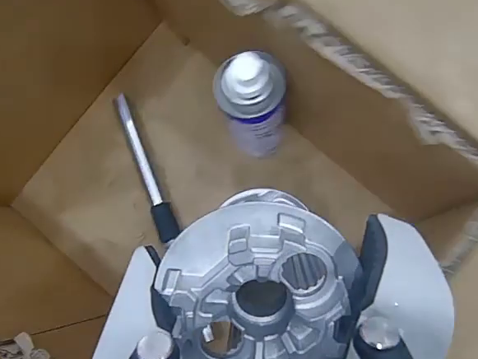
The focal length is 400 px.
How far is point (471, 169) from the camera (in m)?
0.193
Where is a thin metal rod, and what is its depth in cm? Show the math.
Pixel: (134, 140)
Edge pixels: (117, 95), (158, 203)
Apparent size = √((158 - 117)² + (203 - 95)²) = 116 px
Physical size ≈ 10.0 cm
Distance = focal length · physical size / apparent size = 400 · 10.0 / 116 = 34.5 cm
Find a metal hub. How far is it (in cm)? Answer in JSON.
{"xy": [258, 273], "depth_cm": 10.5}
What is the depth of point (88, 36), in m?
0.304
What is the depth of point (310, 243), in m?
0.107
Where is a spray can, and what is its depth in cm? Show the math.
Pixel: (251, 80)
Edge pixels: (218, 104), (284, 104)
Apparent size = 284 - 218 = 66 px
Physical size ≈ 4.2 cm
Distance = focal length · physical size / apparent size = 400 · 4.2 / 66 = 25.5 cm
